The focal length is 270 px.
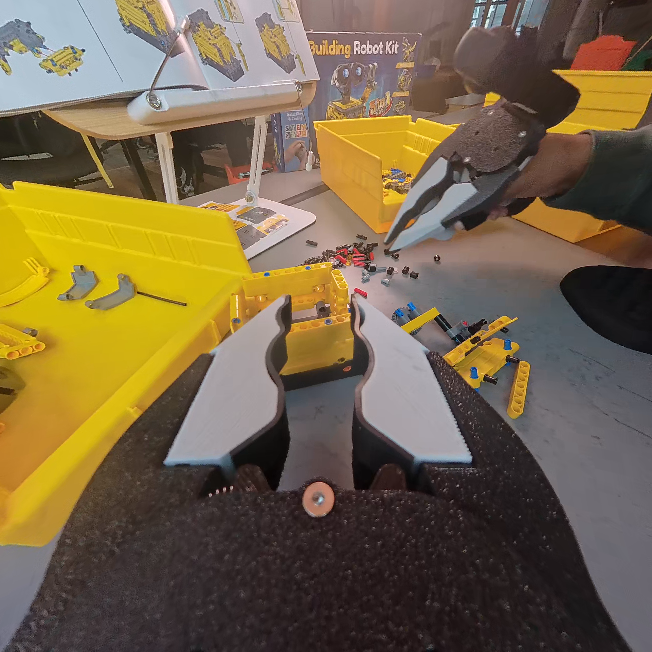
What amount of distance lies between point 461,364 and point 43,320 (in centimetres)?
39.7

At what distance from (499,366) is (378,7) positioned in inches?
28.79

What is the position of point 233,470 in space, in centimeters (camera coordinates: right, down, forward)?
(-2.1, 3.4, 6.3)

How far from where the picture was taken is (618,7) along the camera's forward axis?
3.032 meters

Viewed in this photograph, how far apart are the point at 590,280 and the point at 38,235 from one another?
0.601 metres

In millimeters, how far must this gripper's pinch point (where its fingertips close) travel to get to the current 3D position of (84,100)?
243

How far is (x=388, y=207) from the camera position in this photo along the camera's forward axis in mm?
369

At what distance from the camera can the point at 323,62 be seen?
1.723ft

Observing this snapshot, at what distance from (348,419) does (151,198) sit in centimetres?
207.5

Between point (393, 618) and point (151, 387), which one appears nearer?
point (393, 618)

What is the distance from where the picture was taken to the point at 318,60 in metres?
0.519

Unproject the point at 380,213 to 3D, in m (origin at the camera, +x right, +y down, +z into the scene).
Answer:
(0.074, -0.154, 0.375)

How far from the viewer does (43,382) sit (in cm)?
22.1

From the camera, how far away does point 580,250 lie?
0.373m

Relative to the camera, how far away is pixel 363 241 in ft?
1.303

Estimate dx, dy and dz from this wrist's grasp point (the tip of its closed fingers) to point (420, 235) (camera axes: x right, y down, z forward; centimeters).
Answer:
(10.3, -8.4, 14.4)

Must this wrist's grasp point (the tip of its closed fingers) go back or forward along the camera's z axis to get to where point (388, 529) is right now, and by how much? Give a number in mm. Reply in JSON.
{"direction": "back", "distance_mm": 105}

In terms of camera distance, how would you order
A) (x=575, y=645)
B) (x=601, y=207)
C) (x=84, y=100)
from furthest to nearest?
(x=601, y=207) > (x=84, y=100) > (x=575, y=645)

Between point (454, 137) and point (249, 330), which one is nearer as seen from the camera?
point (249, 330)

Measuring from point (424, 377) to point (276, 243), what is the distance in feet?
1.149

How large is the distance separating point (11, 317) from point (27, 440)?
0.553 feet

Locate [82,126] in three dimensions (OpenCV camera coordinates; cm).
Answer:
(-19.0, -15.6, 21.3)

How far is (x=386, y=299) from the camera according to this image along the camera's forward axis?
11.91 inches

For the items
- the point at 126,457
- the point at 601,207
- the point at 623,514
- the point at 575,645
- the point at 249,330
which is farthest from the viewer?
the point at 601,207

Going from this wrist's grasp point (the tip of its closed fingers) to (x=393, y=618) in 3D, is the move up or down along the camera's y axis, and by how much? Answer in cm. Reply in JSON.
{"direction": "down", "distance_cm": 5.6}

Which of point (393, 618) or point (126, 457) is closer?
point (393, 618)

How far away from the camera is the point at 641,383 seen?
0.222 meters
